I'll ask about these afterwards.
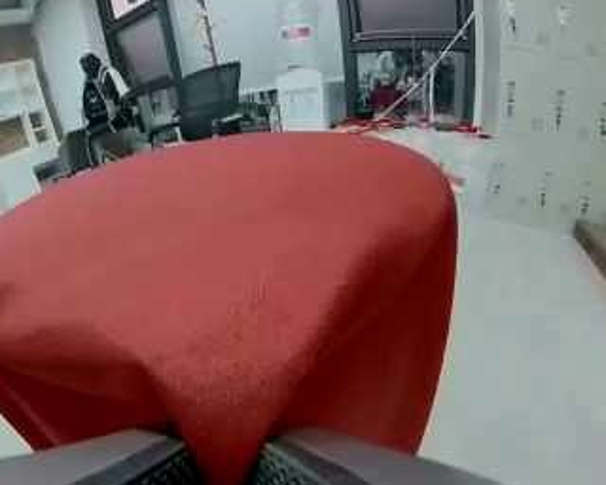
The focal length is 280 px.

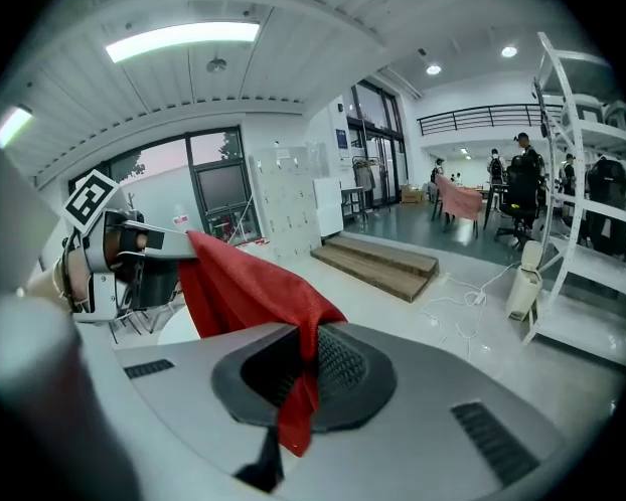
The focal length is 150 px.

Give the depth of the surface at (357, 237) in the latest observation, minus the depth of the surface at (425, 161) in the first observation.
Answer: 2.19 m
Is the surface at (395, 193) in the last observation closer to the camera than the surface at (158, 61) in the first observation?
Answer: No
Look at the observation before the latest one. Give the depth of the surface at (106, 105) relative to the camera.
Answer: About 1.92 m
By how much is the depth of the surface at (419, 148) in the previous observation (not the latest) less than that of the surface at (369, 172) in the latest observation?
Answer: 1.34 m
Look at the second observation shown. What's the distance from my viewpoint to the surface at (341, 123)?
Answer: About 2.77 m
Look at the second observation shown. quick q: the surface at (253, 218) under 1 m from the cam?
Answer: No
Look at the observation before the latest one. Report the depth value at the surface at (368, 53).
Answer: About 2.06 m
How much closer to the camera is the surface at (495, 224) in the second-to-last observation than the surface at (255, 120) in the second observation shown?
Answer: 0.38 m
